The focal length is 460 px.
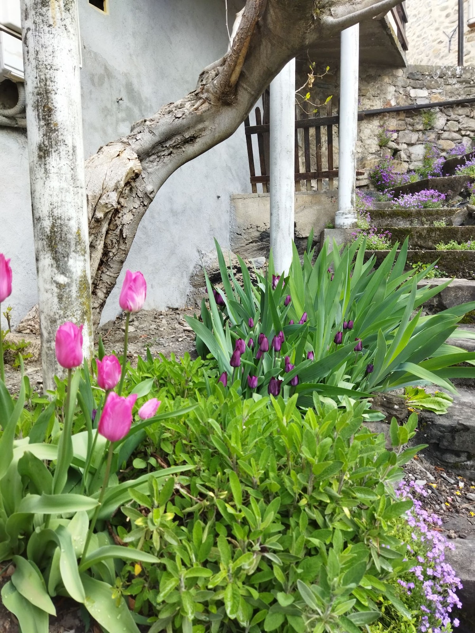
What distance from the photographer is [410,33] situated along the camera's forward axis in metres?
11.8

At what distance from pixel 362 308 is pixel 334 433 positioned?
1054 millimetres

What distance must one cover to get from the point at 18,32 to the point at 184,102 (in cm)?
106

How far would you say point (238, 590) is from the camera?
88cm

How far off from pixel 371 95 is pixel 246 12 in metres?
6.68

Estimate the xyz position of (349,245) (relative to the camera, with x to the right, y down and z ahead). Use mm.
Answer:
(1055, -674, 4348)

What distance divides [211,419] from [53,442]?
407 millimetres

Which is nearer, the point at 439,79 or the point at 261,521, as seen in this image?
the point at 261,521

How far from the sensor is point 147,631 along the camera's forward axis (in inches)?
37.4

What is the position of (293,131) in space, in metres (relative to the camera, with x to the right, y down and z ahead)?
(0.43, -1.43, 3.56)

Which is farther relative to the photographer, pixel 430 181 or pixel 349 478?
pixel 430 181

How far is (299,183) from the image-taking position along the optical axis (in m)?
5.50

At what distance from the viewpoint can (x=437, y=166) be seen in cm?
734

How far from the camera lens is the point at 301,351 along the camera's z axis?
5.72 feet

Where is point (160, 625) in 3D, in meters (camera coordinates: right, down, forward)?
(-0.15, 0.60, 0.90)

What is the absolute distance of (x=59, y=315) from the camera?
5.18 feet

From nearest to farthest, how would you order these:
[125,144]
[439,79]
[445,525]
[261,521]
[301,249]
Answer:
[261,521] < [445,525] < [125,144] < [301,249] < [439,79]

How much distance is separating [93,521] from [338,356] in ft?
3.17

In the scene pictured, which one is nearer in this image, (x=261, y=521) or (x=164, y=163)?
(x=261, y=521)

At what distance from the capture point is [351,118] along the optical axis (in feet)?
16.4

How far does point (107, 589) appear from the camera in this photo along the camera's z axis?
2.96 feet

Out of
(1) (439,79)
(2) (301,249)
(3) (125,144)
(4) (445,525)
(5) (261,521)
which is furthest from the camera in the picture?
(1) (439,79)

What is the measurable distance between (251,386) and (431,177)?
5924 millimetres
